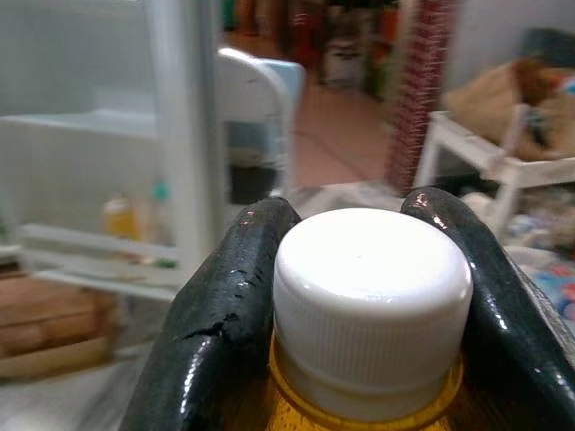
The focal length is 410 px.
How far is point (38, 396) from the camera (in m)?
0.94
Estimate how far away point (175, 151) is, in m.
0.71
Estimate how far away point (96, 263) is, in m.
0.84
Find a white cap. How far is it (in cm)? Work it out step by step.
Position in the image: (372, 285)
Opposite edges: (275, 314), (466, 314)
Size in pixels = 466 - 275 = 191 px
True size ≈ 2.7 cm
Distance = focal length × true size / size in pixels = 410 × 2.7 / 191 = 5.8 cm
